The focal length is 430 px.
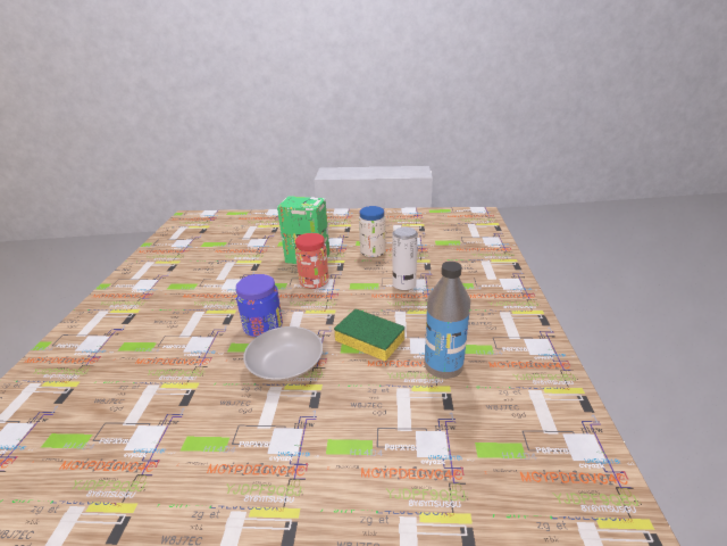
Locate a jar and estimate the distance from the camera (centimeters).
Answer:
[372,231], 104.8 centimeters

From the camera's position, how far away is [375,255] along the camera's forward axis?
108.3 centimetres

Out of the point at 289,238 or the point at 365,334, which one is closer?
the point at 365,334

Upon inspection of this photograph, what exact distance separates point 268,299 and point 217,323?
0.15m

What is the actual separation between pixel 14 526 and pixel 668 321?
2669mm

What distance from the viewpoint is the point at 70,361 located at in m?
0.80

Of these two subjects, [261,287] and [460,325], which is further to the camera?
[261,287]

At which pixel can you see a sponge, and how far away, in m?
(369, 333), 0.787 m

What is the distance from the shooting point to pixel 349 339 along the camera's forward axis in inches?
31.29

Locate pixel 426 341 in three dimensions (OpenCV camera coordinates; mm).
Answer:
(105, 114, 722)

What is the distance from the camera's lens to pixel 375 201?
2338 millimetres

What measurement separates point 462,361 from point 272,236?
0.70 meters

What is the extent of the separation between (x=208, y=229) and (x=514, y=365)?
93.4cm

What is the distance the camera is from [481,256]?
1080mm

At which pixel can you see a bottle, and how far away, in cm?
(446, 323), 66.9 cm

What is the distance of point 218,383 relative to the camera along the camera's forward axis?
0.74 metres

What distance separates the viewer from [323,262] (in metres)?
0.95

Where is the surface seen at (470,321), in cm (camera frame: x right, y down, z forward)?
(21.3, 9.6, 85.9)

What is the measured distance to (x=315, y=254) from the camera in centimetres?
93.0

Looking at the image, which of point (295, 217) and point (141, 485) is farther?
point (295, 217)
